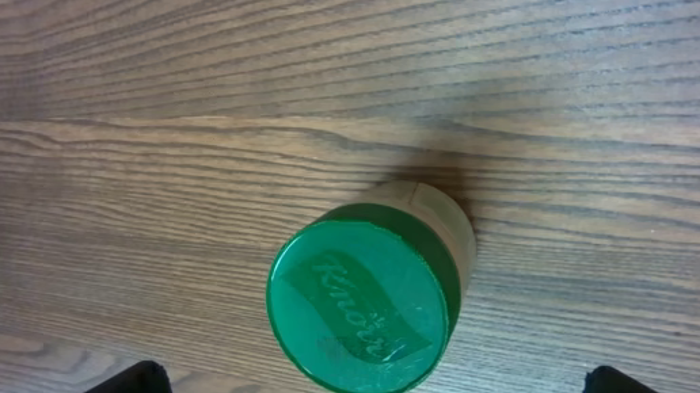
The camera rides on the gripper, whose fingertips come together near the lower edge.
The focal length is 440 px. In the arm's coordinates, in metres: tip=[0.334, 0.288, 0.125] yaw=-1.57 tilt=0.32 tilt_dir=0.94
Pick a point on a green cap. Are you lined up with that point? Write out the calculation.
Green cap: at (365, 294)
Going straight down, the gripper lands at: (425, 303)
Gap right in the picture ≈ -0.020 m
Gap up in the picture ≈ 0.001 m
Picture right, in the arm's axes = (cos(yaw), sin(yaw)) = (cos(-1.57), sin(-1.57)) = (0.001, -1.000)
Picture up, in the arm's axes = (-sin(yaw), cos(yaw)) = (1.000, 0.001)
Move = gap right · picture right + gap up · picture up = -0.020 · (0.001, -1.000) + 0.001 · (1.000, 0.001) = (0.001, 0.020) m
Target = tip + move = (0.334, 0.288) + (0.001, 0.020) = (0.335, 0.308) m
Distance to move = √(0.001² + 0.020²) = 0.02002 m
Lined up (within 0.02 m)? 0.02002 ≥ 0.02, so no
